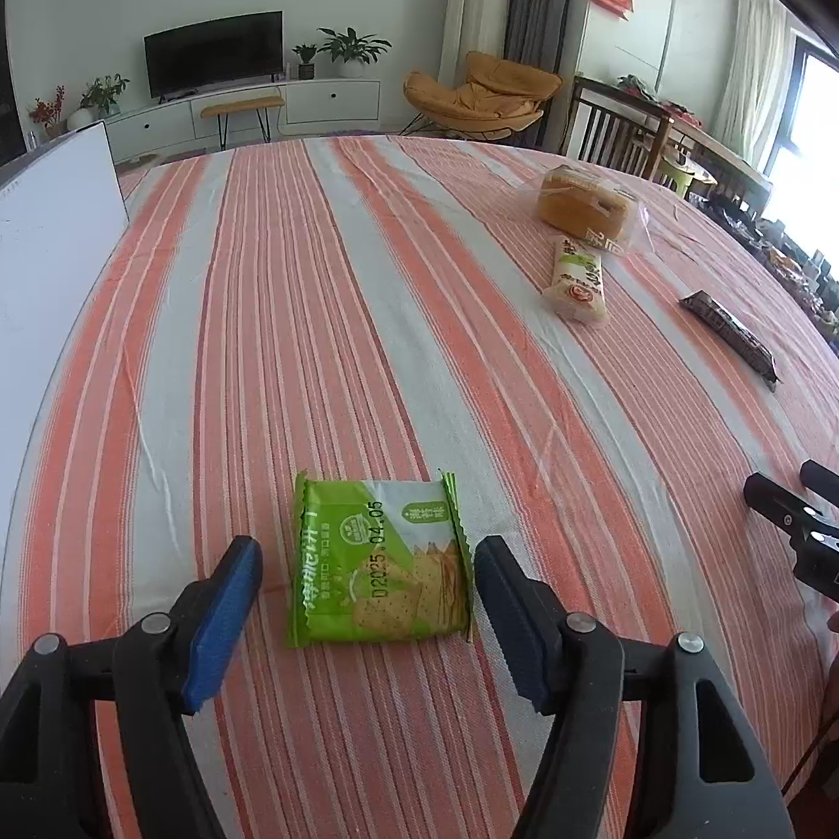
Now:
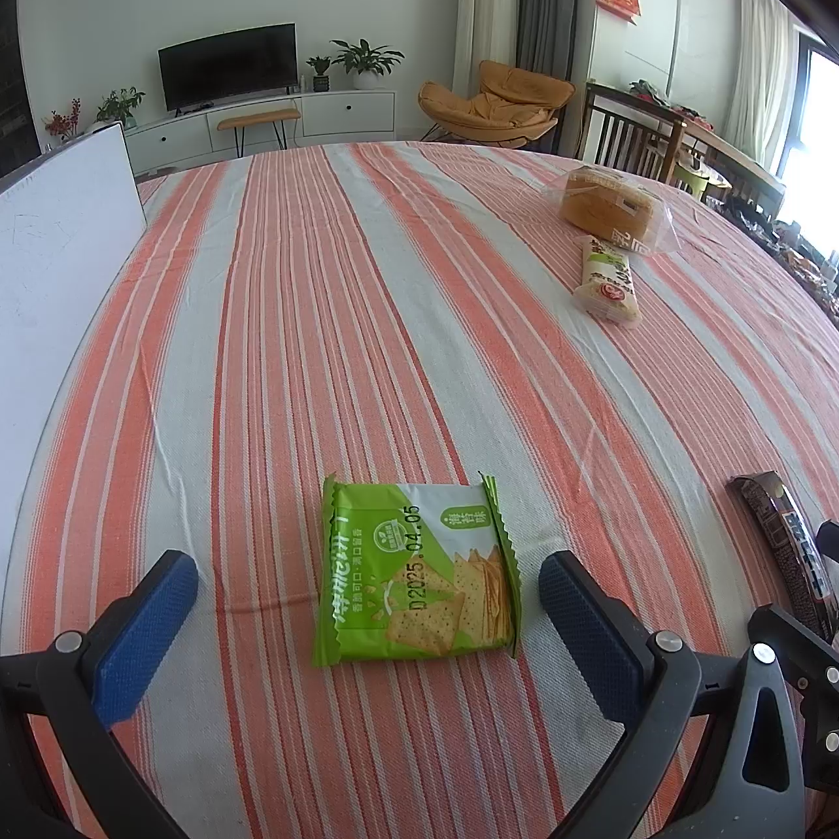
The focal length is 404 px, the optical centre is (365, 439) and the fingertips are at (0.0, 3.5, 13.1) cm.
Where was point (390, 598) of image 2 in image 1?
[355, 587]
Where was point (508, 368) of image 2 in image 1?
[473, 369]
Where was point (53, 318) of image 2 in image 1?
[40, 320]
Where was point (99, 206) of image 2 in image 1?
[81, 209]
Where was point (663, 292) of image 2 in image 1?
[634, 292]
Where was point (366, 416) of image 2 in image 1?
[336, 416]
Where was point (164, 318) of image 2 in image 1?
[146, 318]
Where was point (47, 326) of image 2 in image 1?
[32, 328]
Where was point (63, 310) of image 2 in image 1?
[49, 311]
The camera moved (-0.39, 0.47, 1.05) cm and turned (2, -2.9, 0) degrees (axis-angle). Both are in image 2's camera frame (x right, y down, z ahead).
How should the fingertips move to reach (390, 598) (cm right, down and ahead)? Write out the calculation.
Match in image 1: (355, 587)
Lens distortion: too large to triangulate
Estimated depth: about 9.6 cm
Right of the camera: about 0.6 cm
Down from the camera: about 4.0 cm
Offset = (right, down, depth) - fingertips = (0.6, 4.0, 9.6) - (0.0, 3.5, 13.1) = (0.6, 0.5, -3.5) cm
Is that point where the fingertips would close? maybe
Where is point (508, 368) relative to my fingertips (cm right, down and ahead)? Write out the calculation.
Match in image 1: (473, 369)
Lens distortion: small
Corrected for the turn = (473, 369) rotated by (-2, 2.9, 0) degrees = (495, 383)
Parallax in y = 383 - 368 = 15 px
Pixels from centre = 383 - 439 = -56 px
Depth = (focal length * move down - pixels from centre * move ahead) / parallax = (404 * 0.47 - (-56) * 1.05) / 15 = (189.88 - (-58.8)) / 15 = 248.68 / 15 = 16.6 cm
Right of the camera: about 6.2 cm
Down from the camera: about -3.1 cm
Offset = (right, down, depth) - fingertips = (6.2, -3.1, 16.6) - (0.0, 3.5, 13.1) = (6.2, -6.6, 3.5) cm
Is that point where the fingertips would close? no
